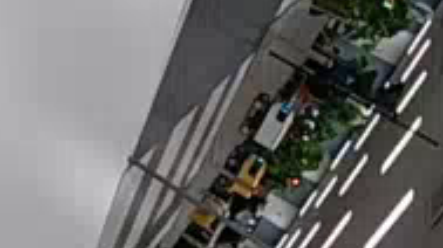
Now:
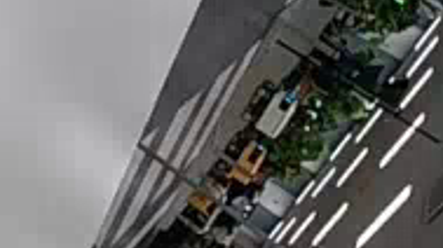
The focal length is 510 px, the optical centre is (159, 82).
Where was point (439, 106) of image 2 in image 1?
[435, 108]
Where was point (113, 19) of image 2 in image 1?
[92, 29]
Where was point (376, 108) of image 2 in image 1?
[373, 114]
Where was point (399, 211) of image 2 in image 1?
[403, 217]
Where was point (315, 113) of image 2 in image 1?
[312, 122]
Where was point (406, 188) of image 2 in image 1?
[408, 192]
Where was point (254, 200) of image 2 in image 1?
[257, 213]
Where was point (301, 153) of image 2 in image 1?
[301, 163]
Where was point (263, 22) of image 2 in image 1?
[255, 34]
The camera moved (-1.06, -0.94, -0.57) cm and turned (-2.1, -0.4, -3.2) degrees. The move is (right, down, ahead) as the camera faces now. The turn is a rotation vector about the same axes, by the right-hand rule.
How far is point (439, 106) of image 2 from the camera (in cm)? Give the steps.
Same point in image 1: (435, 108)
Lens distortion: small
Corrected for the turn = (435, 108) rotated by (2.1, 0.4, 3.2) degrees = (438, 105)
Shift in x = 438 - 439 = -1 px, too small to triangulate
Estimated depth ≈ 672.5 cm
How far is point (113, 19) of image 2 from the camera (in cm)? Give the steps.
Same point in image 1: (92, 29)
Lens distortion: small
Corrected for the turn = (92, 29) rotated by (2.1, 0.4, 3.2) degrees = (99, 7)
Shift in x = 99 - 113 = -14 px
Pixels from centre = 99 - 159 = -60 px
Depth = (focal length · move right - pixels from centre · move ahead) / shift = (510 · (-1.06) - (-60) · (-0.57)) / (-14) = (-540.6 - 34.2) / (-14) = -574.8 / (-14) = 41.1 cm
